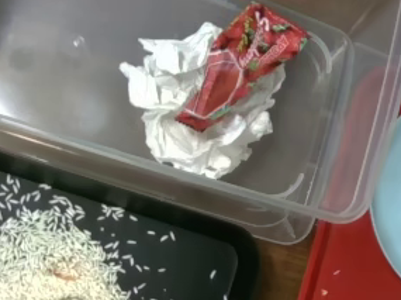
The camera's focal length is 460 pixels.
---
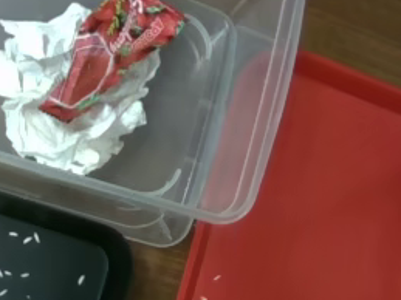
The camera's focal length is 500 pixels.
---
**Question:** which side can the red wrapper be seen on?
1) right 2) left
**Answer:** 2

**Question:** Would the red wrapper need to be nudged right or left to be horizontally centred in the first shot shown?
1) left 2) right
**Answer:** 1

